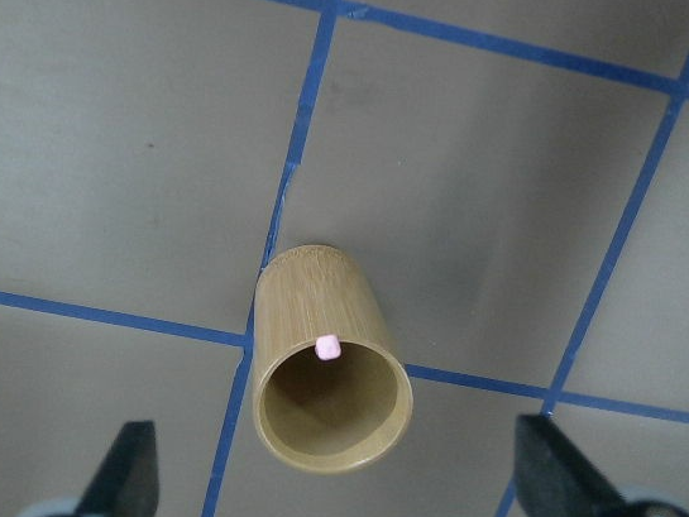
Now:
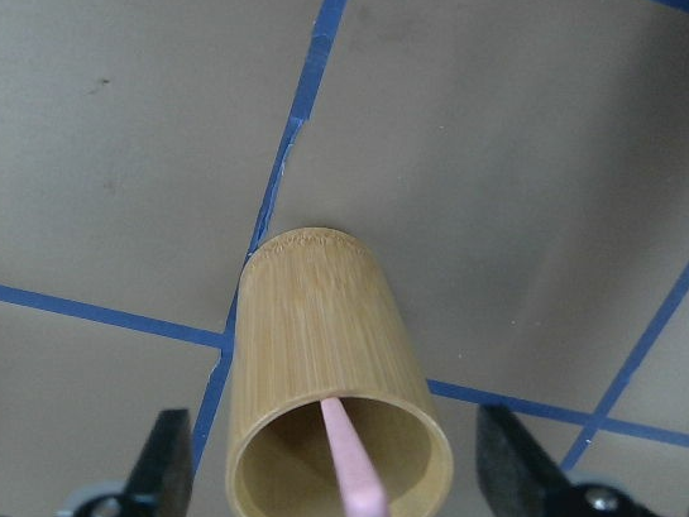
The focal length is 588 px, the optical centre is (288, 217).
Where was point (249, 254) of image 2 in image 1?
[261, 269]
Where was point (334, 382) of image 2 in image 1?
[323, 332]
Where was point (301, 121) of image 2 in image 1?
[294, 166]
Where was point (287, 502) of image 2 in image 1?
[299, 438]
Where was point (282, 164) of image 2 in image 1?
[282, 198]
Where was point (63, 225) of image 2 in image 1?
[121, 254]
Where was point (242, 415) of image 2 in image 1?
[261, 364]
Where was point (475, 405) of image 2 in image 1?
[451, 385]
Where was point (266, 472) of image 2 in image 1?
[282, 418]
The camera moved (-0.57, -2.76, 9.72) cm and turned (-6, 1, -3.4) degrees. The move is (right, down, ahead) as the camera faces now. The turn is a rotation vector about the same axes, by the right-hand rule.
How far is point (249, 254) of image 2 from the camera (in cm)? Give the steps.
In image 1: (261, 269)
Lens distortion: small
Corrected for the turn = (261, 269) rotated by (6, -1, 3.4) degrees = (250, 205)
Parallax in y = 205 - 254 = -49 px
Pixels from centre = 205 - 217 = -12 px
Depth = (focal length * move down - pixels from centre * move ahead) / parallax = (588 * (-2.76) - (-12) * 9.72) / (-49) = (-1622.88 - (-116.64)) / (-49) = -1506.24 / (-49) = 30.7 cm
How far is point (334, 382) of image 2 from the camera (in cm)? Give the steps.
In image 1: (323, 332)
Lens distortion: small
Corrected for the turn = (323, 332) rotated by (6, -1, 3.4) degrees = (307, 271)
Parallax in y = 271 - 382 = -111 px
Pixels from centre = 271 - 217 = 54 px
Depth = (focal length * move down - pixels from centre * move ahead) / parallax = (588 * (-2.76) - 54 * 9.72) / (-111) = (-1622.88 - 524.88) / (-111) = -2147.76 / (-111) = 19.3 cm
